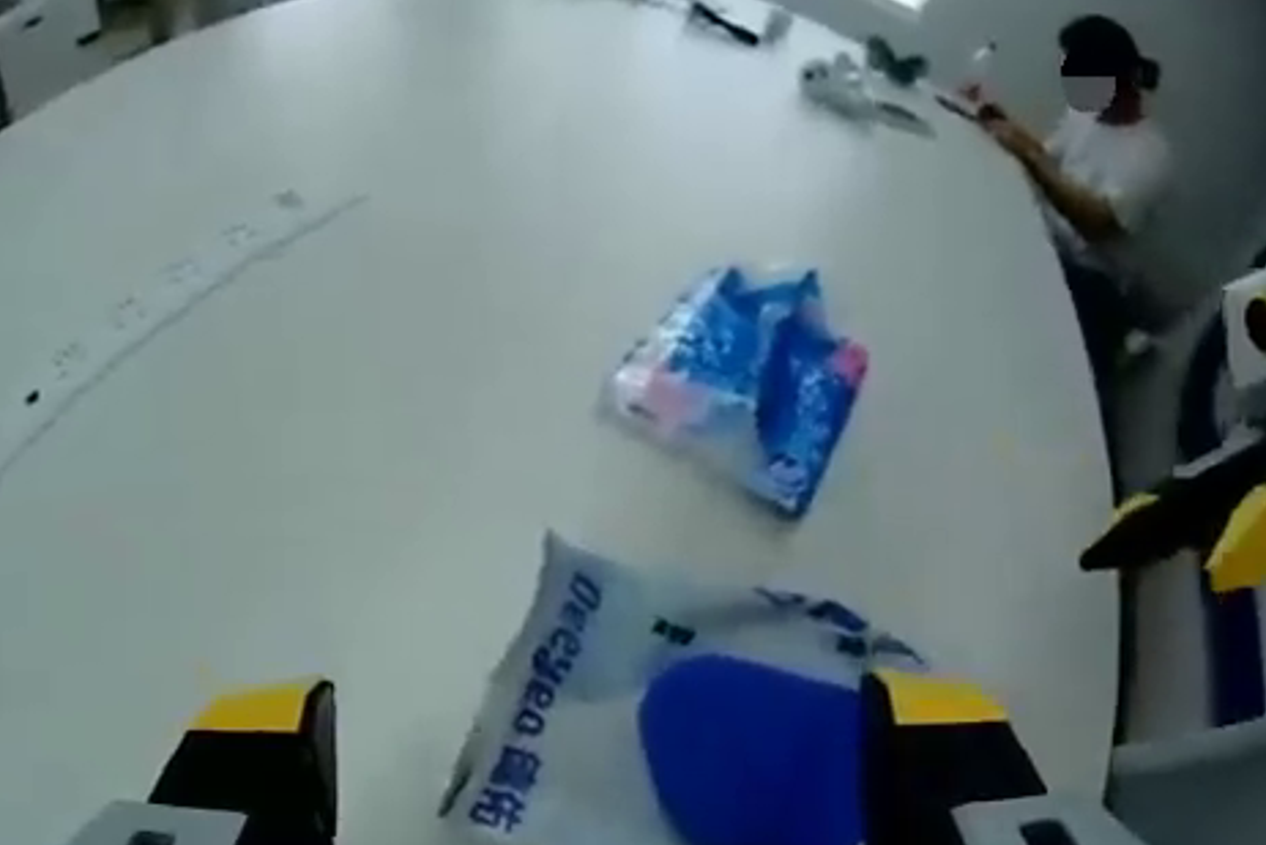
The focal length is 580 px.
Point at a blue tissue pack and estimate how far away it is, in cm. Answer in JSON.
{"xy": [745, 381], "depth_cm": 23.4}
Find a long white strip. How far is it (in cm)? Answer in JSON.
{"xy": [80, 359], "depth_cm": 22.2}
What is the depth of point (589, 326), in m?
0.29
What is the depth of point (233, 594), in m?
0.18
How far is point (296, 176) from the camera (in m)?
0.34
